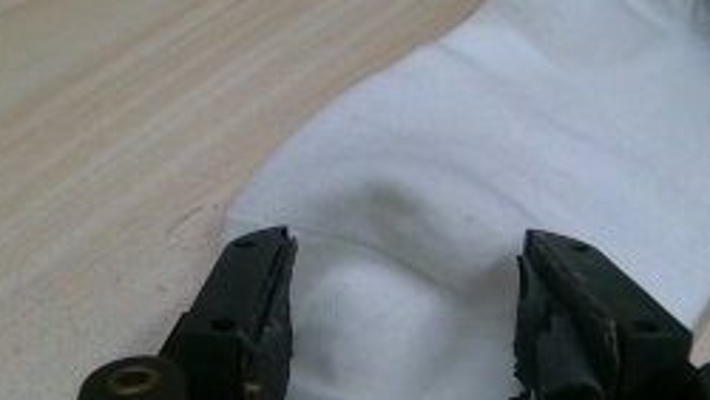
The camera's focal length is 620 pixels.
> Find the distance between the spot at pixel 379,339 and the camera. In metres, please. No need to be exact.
0.09 m.
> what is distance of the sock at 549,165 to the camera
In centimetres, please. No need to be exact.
13 cm.
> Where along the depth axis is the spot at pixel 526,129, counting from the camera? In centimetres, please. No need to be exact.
14 cm.
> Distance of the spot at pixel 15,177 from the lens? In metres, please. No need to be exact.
0.12 m.
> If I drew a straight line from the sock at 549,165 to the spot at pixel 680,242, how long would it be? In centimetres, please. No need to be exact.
3 cm.
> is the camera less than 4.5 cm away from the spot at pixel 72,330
No.
